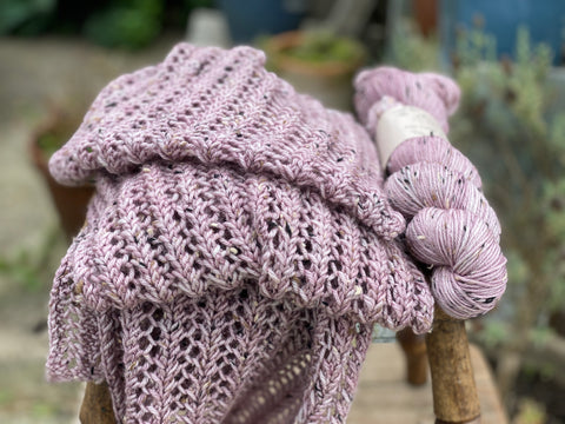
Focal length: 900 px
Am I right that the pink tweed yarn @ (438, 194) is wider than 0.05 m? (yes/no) Yes.
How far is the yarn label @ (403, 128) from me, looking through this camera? It's roughly 32.5 in from the lens.
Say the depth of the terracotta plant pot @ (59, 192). It's 56.4 in away.
